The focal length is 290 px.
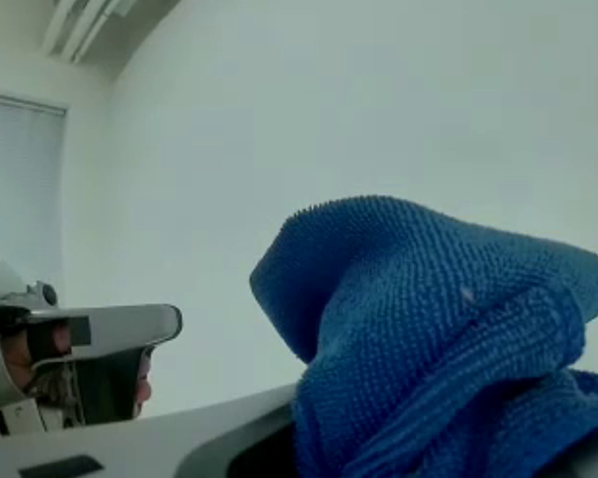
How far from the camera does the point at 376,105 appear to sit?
2.079ft

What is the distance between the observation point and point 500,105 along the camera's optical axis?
0.450 metres

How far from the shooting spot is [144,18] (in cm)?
172.2

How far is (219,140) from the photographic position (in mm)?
1014

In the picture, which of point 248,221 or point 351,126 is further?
point 248,221

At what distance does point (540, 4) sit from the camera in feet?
1.205

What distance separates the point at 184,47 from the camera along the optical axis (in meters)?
1.249

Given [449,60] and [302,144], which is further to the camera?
[302,144]

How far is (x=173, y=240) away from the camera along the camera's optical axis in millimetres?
1197

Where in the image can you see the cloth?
(436,382)

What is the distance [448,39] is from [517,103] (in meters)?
0.225

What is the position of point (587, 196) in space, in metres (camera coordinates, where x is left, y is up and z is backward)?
(-0.502, 0.075, -0.352)

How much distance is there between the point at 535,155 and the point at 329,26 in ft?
2.158

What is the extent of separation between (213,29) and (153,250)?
97.5 centimetres

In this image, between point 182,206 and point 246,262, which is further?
point 182,206

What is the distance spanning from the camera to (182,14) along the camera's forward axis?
4.341 ft

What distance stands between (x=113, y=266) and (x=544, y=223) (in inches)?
79.58

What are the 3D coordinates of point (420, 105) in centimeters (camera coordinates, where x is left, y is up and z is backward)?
(-25.5, 29.6, -56.2)
